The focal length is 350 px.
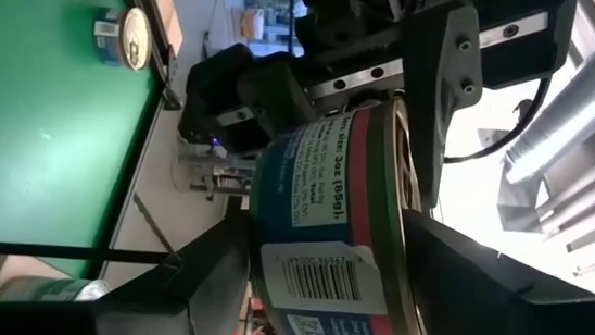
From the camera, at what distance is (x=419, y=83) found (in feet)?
0.43

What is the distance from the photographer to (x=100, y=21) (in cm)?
44.1

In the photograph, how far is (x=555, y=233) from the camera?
2.72m

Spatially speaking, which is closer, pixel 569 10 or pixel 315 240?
pixel 315 240

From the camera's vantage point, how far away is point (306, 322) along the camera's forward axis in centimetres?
10.2

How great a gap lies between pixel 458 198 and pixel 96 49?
3036 millimetres

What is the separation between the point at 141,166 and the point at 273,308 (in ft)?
1.80

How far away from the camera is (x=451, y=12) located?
5.27 inches

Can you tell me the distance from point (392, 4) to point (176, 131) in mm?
2957

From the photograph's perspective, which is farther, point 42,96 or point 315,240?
point 42,96

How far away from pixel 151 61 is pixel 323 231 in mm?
615

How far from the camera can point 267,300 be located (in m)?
0.10

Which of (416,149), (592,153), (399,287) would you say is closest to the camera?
(399,287)

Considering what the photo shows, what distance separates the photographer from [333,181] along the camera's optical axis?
0.10m

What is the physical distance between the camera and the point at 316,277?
0.10 metres

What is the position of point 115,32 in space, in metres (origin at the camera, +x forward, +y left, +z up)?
(0.440, 0.227, 0.169)

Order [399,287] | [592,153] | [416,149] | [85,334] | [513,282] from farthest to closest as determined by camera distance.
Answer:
[592,153] → [416,149] → [399,287] → [513,282] → [85,334]

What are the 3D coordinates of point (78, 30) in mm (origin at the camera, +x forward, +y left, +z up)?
(419, 260, 162)

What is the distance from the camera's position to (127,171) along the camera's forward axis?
569 mm

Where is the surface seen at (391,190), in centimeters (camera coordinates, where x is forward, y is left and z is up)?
(9.0, -2.4, -0.6)

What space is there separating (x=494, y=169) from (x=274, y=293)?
3.30m

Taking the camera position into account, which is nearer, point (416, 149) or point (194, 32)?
point (416, 149)

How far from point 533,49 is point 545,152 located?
274.1 cm
